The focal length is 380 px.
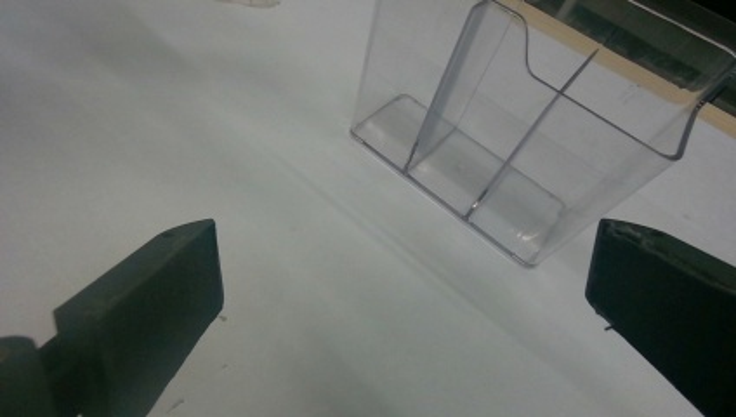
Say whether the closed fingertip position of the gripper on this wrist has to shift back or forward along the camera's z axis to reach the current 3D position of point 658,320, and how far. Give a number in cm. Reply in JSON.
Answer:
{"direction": "back", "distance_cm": 4.1}

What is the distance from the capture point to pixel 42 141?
0.179m

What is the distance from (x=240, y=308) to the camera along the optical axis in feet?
0.504

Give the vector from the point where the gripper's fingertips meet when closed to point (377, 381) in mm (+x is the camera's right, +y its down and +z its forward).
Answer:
(-5, 62, 36)

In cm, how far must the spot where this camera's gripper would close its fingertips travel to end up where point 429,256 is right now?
7.8

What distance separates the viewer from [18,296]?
140 millimetres

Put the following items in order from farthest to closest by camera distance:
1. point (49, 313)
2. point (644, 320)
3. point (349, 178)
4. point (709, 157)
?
point (709, 157) → point (349, 178) → point (49, 313) → point (644, 320)

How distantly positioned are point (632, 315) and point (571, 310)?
121 mm

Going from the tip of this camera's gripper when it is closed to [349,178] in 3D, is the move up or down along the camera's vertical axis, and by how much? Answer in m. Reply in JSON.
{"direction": "up", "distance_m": 0.023}

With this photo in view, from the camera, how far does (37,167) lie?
17.1 cm

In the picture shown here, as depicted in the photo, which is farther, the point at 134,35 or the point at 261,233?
the point at 134,35

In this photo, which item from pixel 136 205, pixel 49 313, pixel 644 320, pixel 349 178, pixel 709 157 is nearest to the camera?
pixel 644 320

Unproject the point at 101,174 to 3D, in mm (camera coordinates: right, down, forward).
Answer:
(-124, -16, 175)

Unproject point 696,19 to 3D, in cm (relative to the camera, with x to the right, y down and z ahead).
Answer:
(105.6, -60.2, 120.4)

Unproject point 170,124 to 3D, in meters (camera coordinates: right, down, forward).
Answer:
(-0.104, -0.045, 0.200)

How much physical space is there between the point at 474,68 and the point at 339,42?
6.08 inches

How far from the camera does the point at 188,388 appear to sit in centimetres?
13.4

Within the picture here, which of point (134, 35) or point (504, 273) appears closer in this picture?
point (504, 273)

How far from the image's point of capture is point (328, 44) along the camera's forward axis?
10.57 inches

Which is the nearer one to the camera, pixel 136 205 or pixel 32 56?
pixel 136 205

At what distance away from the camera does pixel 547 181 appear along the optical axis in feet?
0.507

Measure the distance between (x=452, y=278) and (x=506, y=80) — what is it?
0.092 m

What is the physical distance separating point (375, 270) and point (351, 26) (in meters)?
0.201

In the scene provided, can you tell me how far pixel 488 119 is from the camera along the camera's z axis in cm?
15.5

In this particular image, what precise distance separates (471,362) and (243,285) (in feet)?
0.334

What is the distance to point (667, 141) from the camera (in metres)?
0.144

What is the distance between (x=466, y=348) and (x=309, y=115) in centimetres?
15.1
